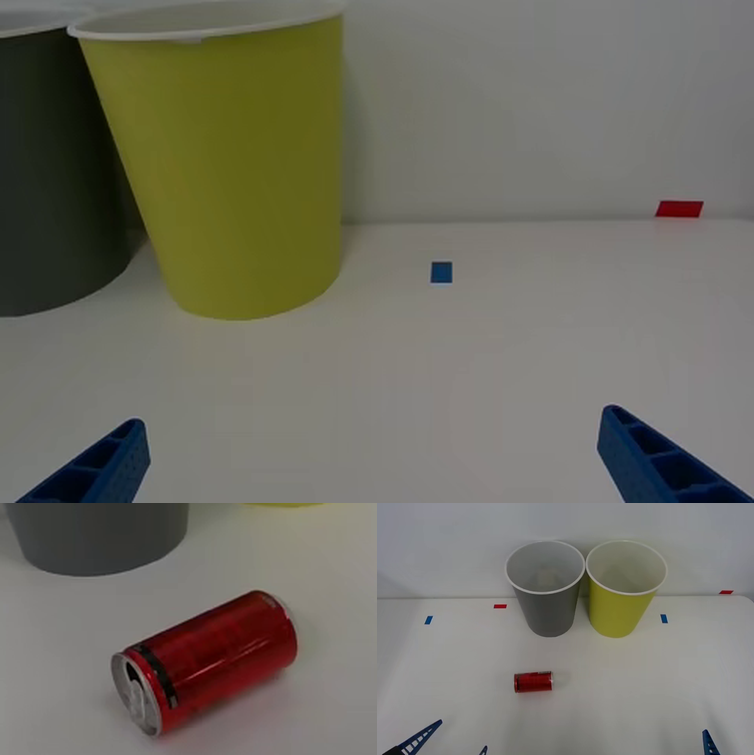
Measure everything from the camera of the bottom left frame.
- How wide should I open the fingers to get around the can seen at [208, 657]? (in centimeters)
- 5 centimeters
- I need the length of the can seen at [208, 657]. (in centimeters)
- 11 centimeters
